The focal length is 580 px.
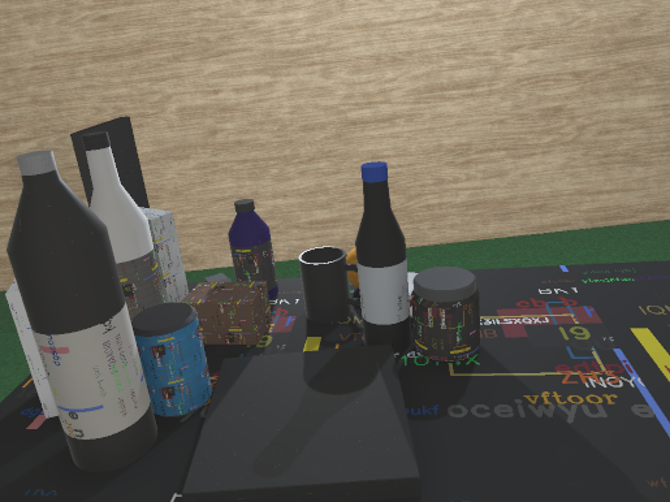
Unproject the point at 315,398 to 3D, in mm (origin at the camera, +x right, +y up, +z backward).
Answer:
(-21, -155, -606)

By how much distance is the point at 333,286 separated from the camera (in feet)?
2.58

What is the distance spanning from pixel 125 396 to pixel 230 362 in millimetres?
159

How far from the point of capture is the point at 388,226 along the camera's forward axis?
26.36 inches

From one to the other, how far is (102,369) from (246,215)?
37.9 cm

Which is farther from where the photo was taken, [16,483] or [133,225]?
[133,225]

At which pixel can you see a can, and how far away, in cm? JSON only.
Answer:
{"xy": [172, 358], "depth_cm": 60.5}

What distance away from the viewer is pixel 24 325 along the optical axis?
24.08 inches

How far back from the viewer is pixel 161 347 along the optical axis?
23.54 inches

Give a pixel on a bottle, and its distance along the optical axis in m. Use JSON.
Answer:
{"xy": [381, 264], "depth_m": 0.675}

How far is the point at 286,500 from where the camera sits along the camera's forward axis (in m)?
0.50

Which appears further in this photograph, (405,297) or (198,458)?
(405,297)

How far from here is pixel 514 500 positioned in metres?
0.49

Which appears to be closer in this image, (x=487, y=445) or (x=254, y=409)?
(x=487, y=445)

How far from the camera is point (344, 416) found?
57.4 centimetres

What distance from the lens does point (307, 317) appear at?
82.4 cm

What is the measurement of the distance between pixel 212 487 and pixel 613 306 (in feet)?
1.84

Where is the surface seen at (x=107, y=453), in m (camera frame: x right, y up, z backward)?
(-0.223, -0.198, -0.555)

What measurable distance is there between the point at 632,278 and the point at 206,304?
23.62 inches

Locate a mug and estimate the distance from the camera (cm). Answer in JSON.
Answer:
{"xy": [327, 284], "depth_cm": 78.3}

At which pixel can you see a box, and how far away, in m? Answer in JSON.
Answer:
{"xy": [230, 311], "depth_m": 0.754}
